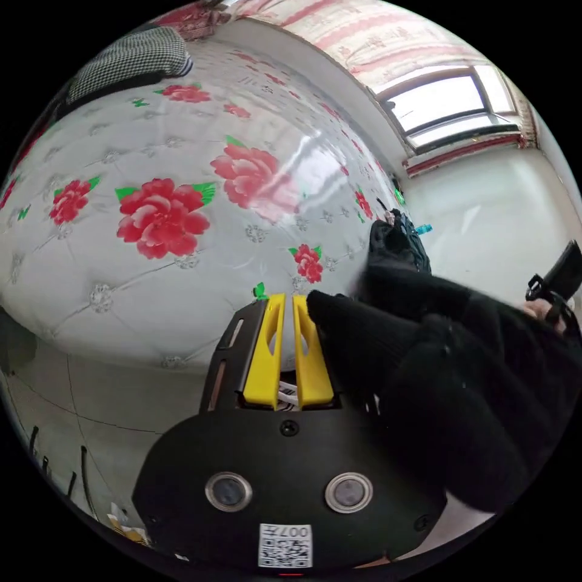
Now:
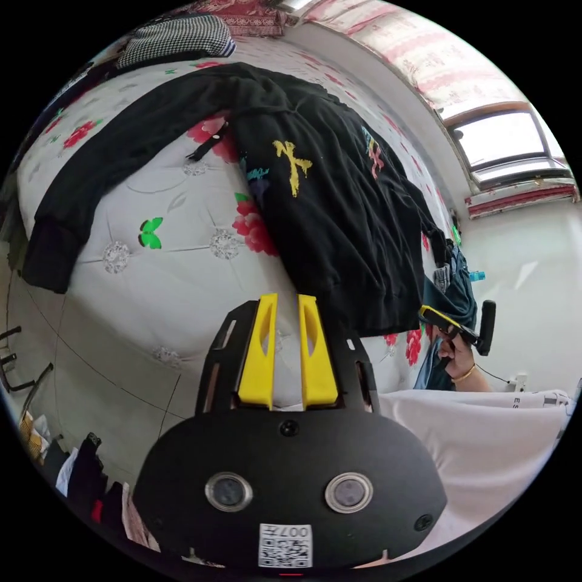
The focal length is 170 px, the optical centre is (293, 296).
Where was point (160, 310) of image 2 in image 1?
[287, 338]
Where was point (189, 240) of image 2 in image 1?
[284, 292]
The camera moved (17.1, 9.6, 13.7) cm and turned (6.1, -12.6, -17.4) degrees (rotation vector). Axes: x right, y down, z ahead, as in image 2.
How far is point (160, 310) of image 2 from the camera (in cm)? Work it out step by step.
Match in image 1: (287, 338)
Lens distortion: too large to triangulate
Estimated depth ≈ 15.3 cm
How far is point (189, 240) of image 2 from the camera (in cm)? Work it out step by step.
Match in image 1: (284, 292)
Lens distortion: too large to triangulate
Estimated depth ≈ 17.2 cm
